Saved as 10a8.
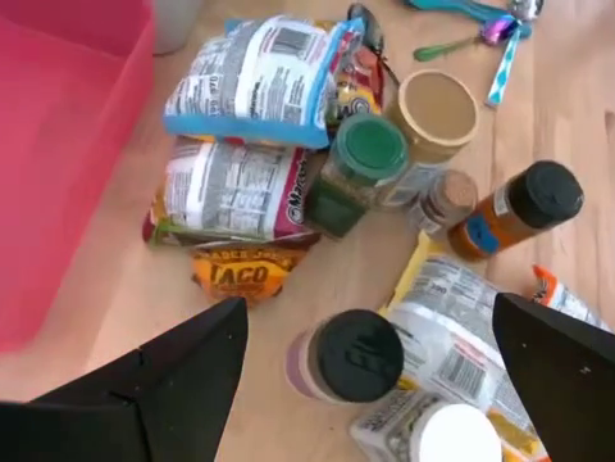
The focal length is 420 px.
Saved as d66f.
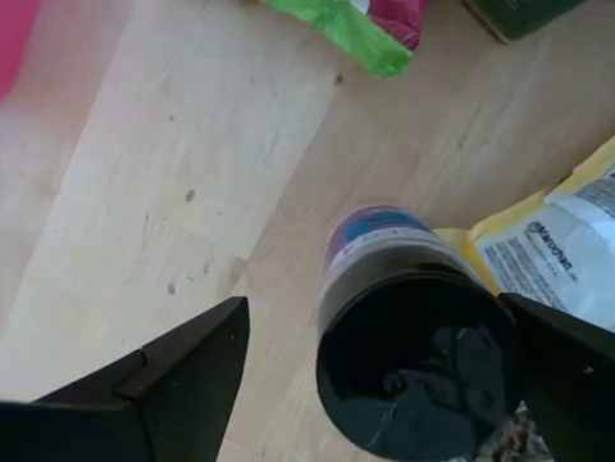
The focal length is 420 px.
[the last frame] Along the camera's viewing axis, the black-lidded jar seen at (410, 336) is 8.2 cm out.
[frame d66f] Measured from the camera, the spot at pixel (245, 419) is 21.6 cm away.
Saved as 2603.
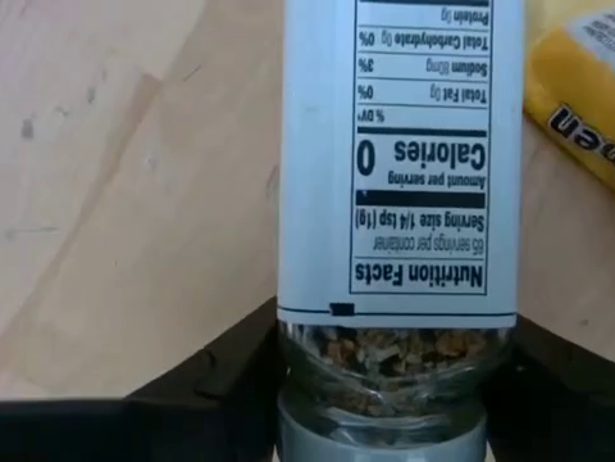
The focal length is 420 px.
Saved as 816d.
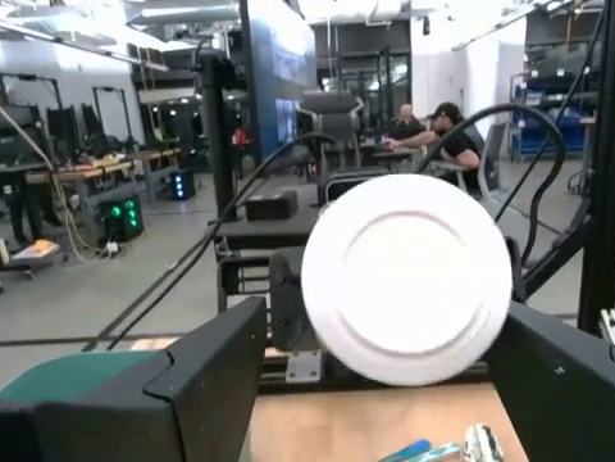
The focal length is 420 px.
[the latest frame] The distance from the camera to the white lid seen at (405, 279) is 8.3 cm.
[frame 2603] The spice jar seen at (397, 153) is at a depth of 6.7 cm.
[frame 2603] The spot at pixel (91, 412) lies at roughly 3.6 cm from the camera.
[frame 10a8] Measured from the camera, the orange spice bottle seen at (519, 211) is 27.2 cm away.
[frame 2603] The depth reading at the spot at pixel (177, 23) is 11.4 cm.
